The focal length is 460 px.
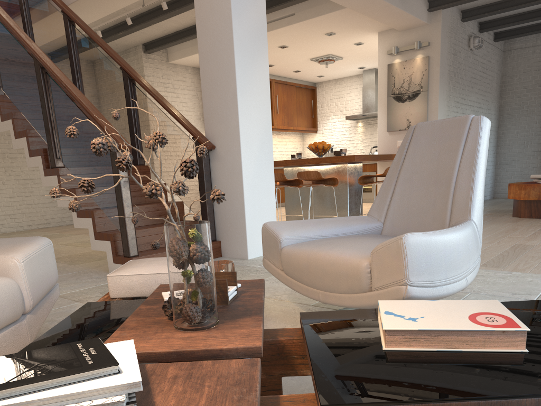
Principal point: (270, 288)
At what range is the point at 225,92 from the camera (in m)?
4.03

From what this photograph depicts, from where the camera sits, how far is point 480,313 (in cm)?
117

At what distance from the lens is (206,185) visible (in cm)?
433

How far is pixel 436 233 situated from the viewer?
1750 mm

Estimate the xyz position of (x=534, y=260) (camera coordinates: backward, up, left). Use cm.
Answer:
(-361, 22, -207)

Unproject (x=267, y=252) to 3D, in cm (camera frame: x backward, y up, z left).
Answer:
(-243, 19, 2)

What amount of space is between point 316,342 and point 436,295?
78 centimetres

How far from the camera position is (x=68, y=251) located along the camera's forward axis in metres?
5.45

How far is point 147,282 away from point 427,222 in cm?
141

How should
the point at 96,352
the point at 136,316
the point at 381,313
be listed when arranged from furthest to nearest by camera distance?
the point at 136,316
the point at 381,313
the point at 96,352

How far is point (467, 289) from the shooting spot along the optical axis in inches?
113

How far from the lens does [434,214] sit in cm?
231

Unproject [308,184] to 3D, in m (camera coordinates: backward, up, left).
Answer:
(-6.18, 1.40, -0.51)

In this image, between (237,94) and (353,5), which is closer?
(237,94)

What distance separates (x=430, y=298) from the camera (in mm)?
1751

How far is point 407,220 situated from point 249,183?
2062 mm

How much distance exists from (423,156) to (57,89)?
10.7 feet

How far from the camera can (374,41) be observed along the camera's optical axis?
305 inches

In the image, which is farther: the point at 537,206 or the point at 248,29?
the point at 537,206

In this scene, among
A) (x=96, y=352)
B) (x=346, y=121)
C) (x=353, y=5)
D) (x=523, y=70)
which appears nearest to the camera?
(x=96, y=352)

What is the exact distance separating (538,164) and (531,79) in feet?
5.28

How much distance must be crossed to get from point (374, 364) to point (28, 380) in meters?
0.70

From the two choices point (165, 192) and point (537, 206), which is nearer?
point (165, 192)
